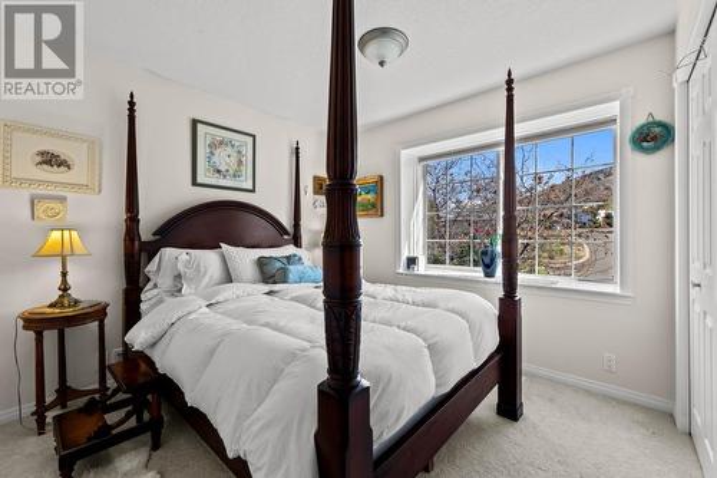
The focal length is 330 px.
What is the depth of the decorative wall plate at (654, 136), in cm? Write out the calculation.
Edge pixels: (629, 135), (674, 135)
True size ≈ 29.7 cm
Apparent size = 674 - 629 = 45 px
Depth = focal length × true size / apparent size = 330 × 29.7 / 45 = 217.8 cm
